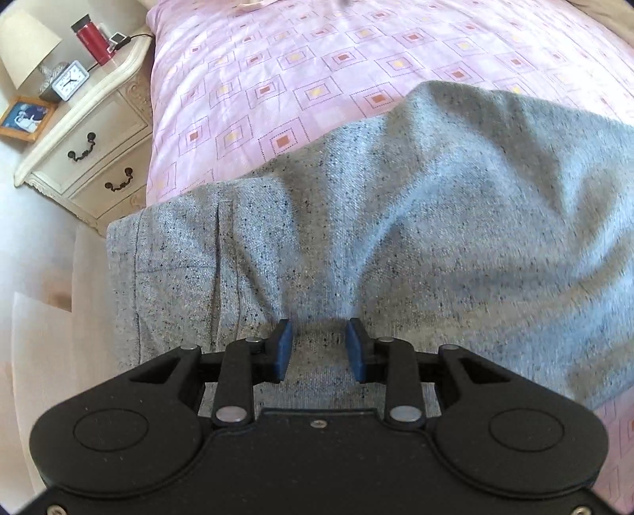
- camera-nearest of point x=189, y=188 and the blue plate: not in this picture
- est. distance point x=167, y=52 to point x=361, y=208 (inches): 19.9
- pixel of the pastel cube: not found
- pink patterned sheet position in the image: x=317, y=59
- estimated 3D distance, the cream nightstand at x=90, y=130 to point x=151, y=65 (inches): 9.1
